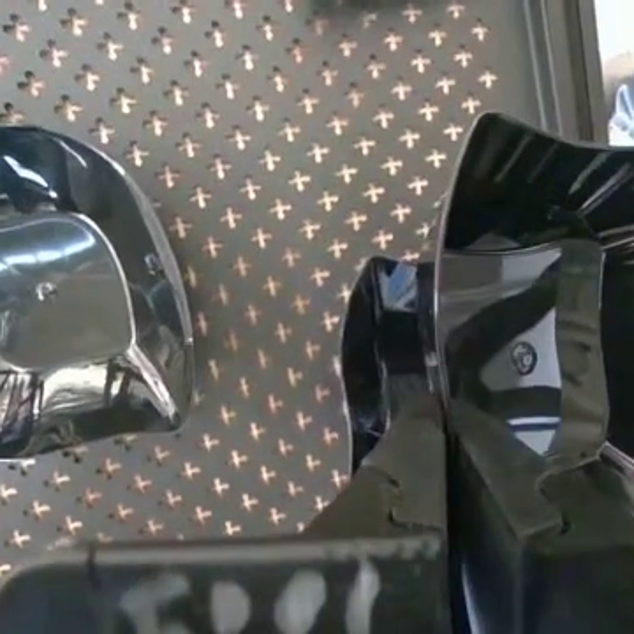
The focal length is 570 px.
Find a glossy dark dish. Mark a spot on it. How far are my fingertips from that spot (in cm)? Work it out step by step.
Where the fingertips would meet: pixel (450, 422), depth ≈ 11.0 cm
Glossy dark dish: pixel (11, 307), depth ≈ 15.6 cm
Forward = object depth − fingertip depth = 15.6 − 11.0 = 4.6 cm
Right of the fingertips ≈ -11.7 cm
Down from the fingertips ≈ -2.3 cm
Total distance = √(forward² + right² + down²) = √(4.6² + (-11.7)² + (-2.3)²) = 12.8 cm
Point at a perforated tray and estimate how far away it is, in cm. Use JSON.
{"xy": [280, 111], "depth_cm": 18.5}
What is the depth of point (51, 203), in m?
0.156
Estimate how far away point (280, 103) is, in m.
0.185
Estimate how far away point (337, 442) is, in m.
0.202
